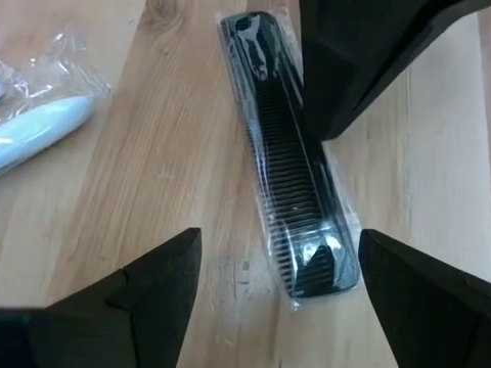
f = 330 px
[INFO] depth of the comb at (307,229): 12.8 cm
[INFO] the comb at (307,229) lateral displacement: Right: 1.2 cm
